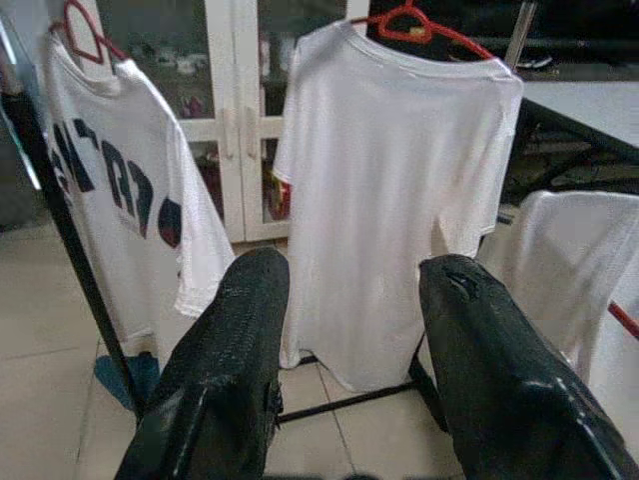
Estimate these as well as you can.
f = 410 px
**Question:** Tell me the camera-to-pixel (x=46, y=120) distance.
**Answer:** 536 mm.

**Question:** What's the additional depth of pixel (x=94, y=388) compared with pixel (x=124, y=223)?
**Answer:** 368 mm.

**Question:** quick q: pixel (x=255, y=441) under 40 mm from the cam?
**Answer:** Nope.

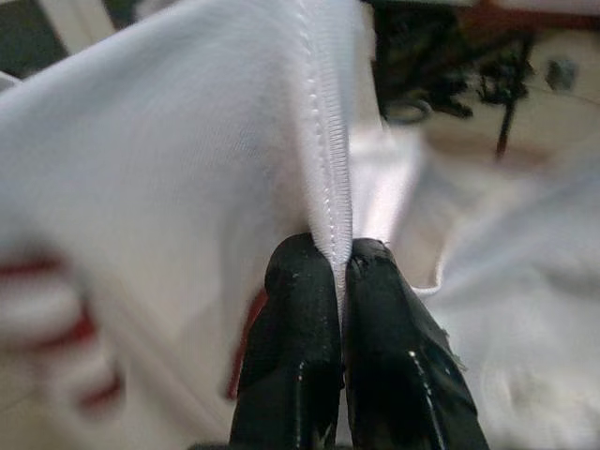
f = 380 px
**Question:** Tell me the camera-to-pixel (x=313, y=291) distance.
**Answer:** 67 mm.

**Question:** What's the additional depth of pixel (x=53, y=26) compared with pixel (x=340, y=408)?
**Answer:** 859 mm.

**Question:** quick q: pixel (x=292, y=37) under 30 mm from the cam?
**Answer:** Nope.

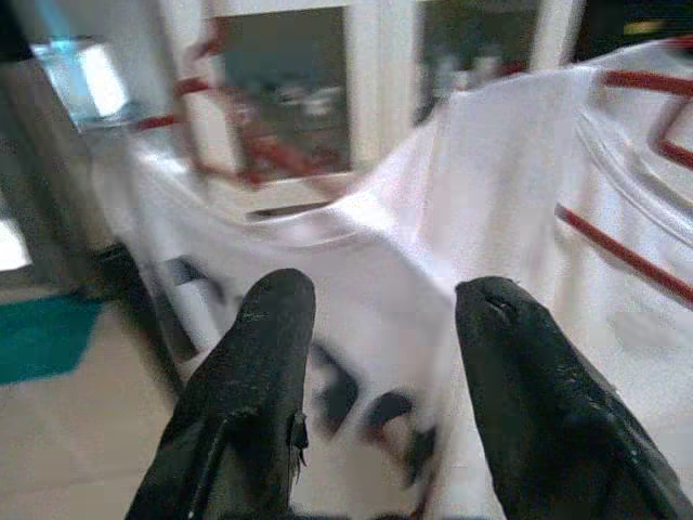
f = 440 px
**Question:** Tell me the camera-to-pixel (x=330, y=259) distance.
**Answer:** 260 mm.

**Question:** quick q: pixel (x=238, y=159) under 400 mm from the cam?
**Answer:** Nope.

